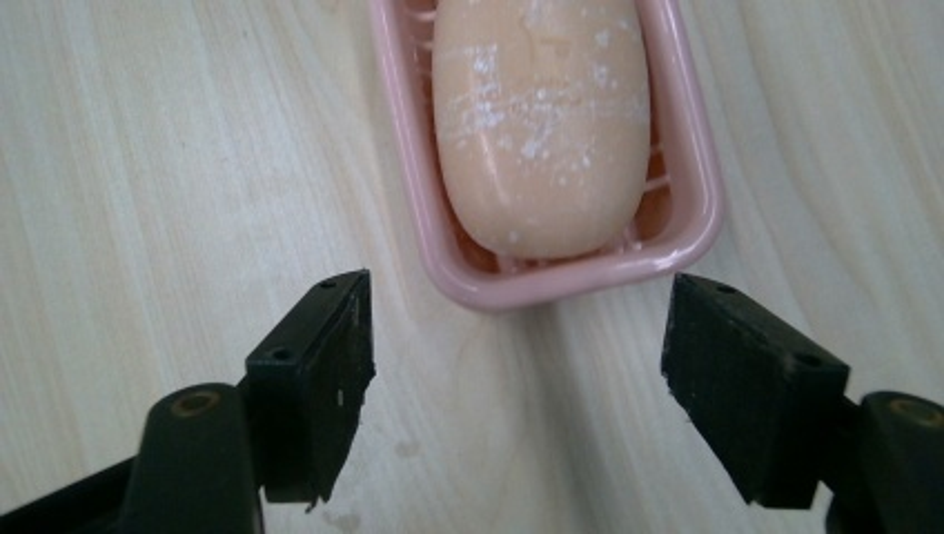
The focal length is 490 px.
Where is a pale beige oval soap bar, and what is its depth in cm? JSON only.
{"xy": [539, 61], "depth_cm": 12.2}
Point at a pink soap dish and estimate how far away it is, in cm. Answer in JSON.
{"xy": [490, 283], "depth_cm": 13.0}
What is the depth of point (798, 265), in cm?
16.0
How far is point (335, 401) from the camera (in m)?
0.076
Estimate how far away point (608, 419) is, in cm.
15.9
